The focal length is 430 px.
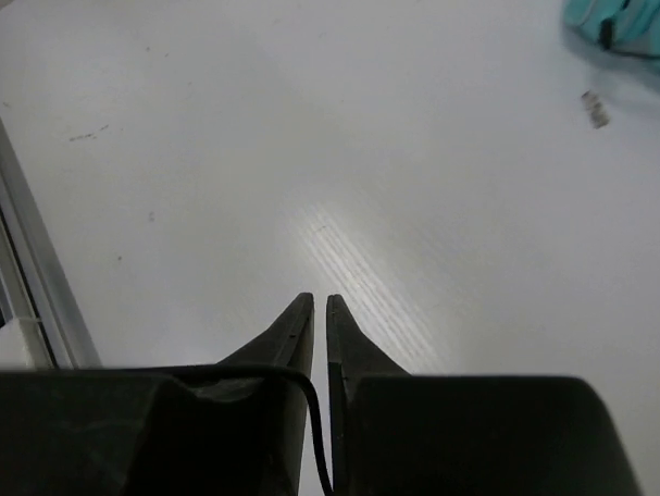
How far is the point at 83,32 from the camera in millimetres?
452

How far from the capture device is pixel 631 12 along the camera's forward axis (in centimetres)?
25.8

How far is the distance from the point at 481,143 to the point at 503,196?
0.146 feet

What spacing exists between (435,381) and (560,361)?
0.244 meters

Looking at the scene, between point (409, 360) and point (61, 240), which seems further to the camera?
point (61, 240)

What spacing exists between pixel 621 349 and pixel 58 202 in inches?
17.05

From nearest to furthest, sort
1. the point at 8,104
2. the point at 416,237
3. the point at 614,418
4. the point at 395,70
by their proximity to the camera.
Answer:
the point at 614,418
the point at 416,237
the point at 395,70
the point at 8,104

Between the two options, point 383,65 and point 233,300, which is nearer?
point 233,300

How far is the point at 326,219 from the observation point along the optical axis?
305 mm

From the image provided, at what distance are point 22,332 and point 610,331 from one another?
1.314 ft

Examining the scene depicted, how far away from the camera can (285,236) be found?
0.308 meters

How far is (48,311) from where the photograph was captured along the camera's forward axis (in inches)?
13.17

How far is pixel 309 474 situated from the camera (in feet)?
0.322

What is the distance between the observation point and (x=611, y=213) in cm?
26.1

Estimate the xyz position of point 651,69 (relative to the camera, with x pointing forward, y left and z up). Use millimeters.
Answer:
(288, -222, 123)

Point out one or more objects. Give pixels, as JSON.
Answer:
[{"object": "thin cable", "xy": [319, 450]}]

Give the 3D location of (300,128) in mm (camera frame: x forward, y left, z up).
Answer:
(340, 23, 95)

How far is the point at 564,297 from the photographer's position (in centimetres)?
25.0
